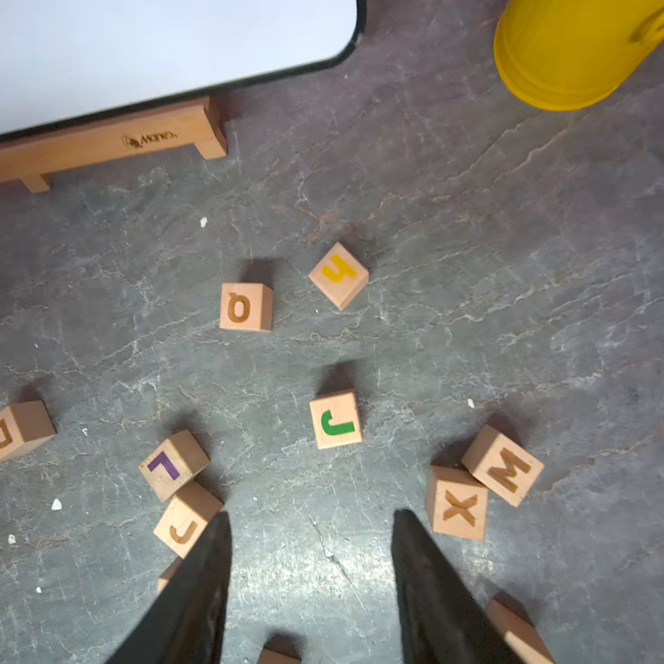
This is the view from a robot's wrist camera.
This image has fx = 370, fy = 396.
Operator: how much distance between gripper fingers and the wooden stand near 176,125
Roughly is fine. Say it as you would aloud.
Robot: twenty-four centimetres
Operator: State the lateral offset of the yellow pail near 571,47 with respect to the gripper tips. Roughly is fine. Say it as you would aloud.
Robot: right by fifteen centimetres
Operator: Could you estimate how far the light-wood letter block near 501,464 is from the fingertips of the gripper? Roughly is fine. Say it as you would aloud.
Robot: seventeen centimetres
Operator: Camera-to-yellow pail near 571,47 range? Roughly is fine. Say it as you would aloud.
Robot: twenty-one centimetres
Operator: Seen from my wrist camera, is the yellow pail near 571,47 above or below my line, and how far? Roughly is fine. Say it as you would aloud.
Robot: up by twelve centimetres
